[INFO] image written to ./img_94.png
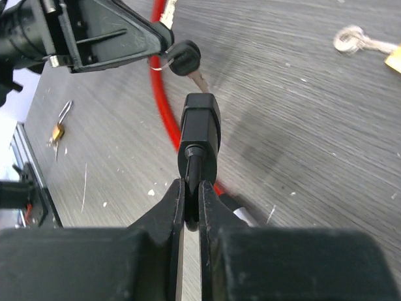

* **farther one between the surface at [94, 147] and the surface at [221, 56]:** The surface at [94, 147]
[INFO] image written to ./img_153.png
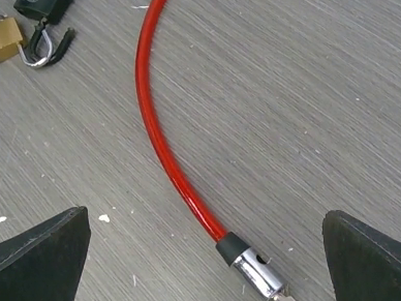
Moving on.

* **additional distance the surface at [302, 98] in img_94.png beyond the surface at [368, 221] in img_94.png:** 42 mm
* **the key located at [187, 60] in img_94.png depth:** 215 mm
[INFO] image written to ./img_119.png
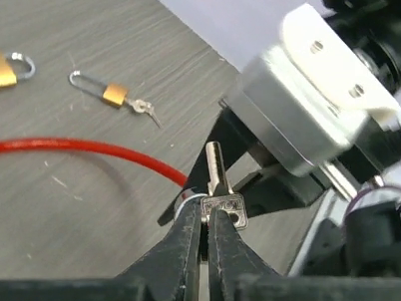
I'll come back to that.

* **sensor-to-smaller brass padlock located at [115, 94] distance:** 503 mm
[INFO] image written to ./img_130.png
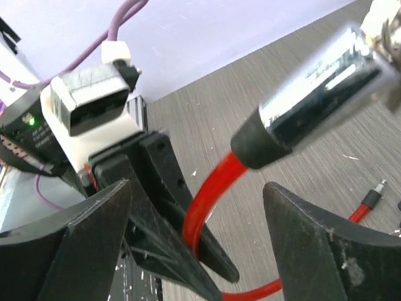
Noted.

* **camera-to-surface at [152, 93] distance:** 839 mm
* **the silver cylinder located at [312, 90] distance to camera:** 92 mm
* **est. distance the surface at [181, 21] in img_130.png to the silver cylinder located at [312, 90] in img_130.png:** 696 mm
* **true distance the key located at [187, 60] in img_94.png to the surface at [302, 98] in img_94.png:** 98 mm
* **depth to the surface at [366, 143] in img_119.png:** 126 mm
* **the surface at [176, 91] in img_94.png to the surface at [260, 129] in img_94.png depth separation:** 81 mm
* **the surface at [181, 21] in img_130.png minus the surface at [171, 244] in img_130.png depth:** 521 mm
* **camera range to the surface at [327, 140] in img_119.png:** 123 mm
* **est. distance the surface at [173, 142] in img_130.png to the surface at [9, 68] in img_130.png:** 383 mm
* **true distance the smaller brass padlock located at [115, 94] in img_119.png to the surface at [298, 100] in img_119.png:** 409 mm
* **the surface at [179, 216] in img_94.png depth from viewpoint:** 91 mm
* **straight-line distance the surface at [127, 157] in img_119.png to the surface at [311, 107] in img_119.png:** 358 mm
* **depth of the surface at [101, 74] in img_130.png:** 166 mm
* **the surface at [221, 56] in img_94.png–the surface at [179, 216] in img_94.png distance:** 217 mm
